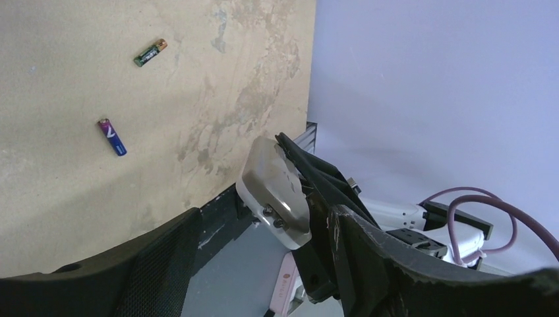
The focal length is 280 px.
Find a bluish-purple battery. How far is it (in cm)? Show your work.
Location: (112, 137)
Opposite edges: (102, 120), (123, 155)
Apparent size = √((123 − 102)² + (155 − 120)²) = 41 px
True size ≈ 4.4 cm
Distance = focal length × true size / apparent size = 280 × 4.4 / 41 = 30.0 cm
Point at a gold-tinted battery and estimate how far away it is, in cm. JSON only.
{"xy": [151, 53], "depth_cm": 30.8}
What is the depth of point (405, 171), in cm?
76.6
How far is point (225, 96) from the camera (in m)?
0.45
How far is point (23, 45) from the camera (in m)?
0.22
